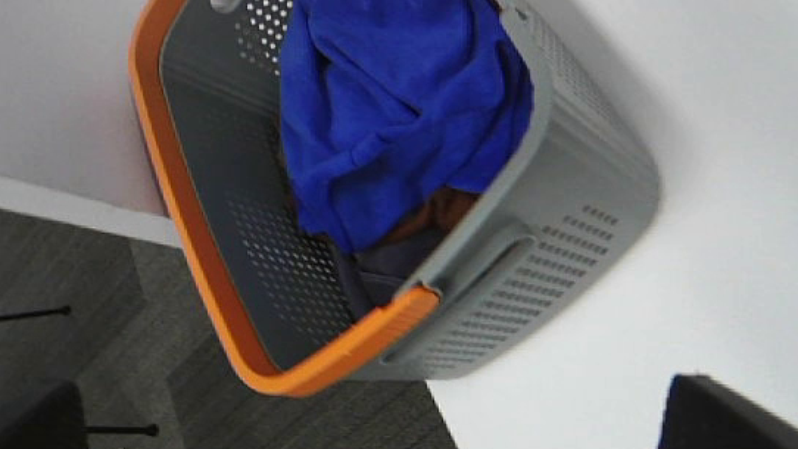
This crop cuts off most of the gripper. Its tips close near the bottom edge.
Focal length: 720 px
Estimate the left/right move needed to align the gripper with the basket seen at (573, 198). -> Right 4.5 inches
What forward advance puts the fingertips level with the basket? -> Around 10.9 inches
